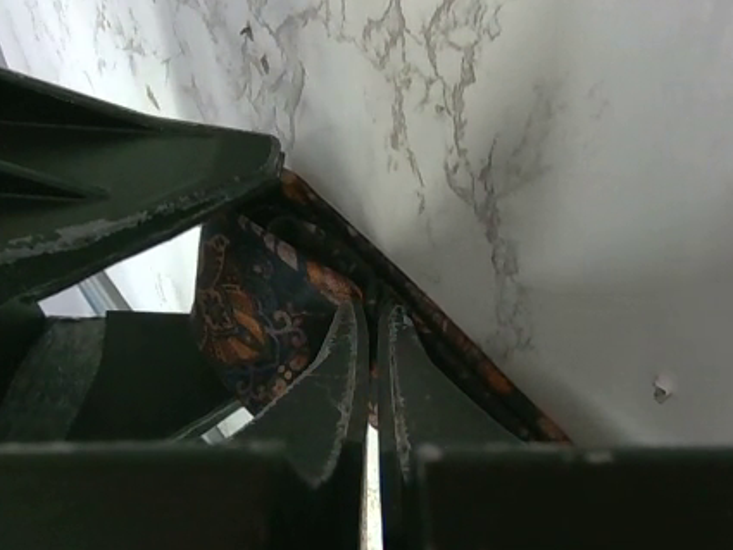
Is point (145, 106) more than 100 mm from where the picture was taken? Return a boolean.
True
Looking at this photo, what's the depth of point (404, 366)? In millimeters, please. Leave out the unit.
105
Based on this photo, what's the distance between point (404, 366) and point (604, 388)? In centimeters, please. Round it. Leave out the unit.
3
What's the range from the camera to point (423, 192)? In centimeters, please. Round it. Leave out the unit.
13
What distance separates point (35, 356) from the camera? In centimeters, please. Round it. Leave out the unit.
19
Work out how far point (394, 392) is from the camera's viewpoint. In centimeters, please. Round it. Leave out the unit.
10
